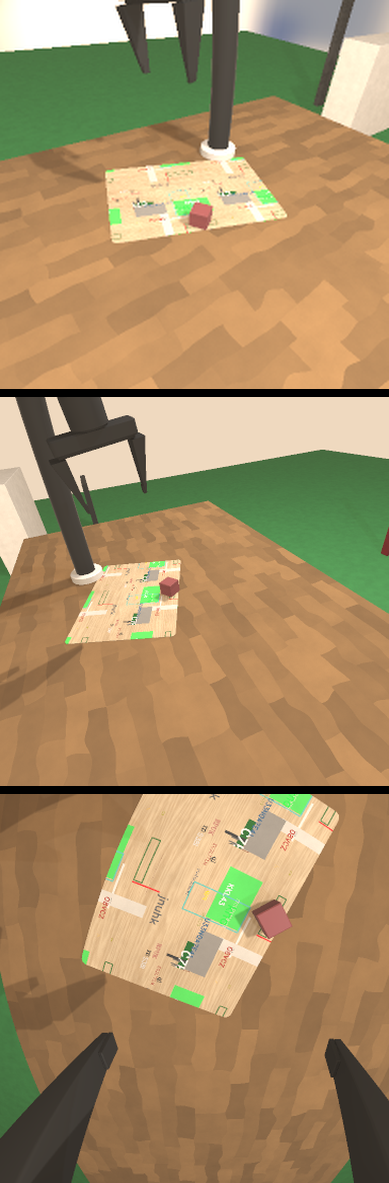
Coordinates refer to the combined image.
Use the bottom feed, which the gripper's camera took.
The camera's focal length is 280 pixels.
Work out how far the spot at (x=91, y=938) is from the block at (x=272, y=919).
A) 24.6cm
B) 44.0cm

A)

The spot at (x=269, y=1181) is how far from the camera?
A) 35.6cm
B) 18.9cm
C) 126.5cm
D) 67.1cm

D)

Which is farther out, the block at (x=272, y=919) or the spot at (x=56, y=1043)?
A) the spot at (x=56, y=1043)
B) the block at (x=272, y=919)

A)

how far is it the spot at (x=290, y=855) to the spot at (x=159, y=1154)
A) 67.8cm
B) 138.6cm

A)

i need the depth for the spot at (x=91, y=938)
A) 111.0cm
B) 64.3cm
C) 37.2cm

C)

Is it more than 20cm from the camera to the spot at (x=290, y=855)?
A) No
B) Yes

B)

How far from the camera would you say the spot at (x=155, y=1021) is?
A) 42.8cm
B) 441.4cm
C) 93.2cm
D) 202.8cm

A)

